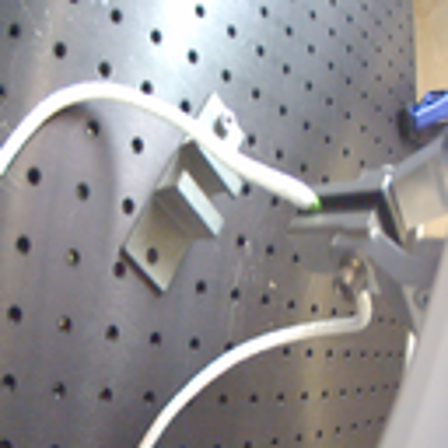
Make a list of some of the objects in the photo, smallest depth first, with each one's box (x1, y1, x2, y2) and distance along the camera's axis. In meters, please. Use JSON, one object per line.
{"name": "metal bracket", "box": [126, 94, 245, 290], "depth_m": 0.188}
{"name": "blue clamp", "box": [410, 91, 448, 130], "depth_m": 0.348}

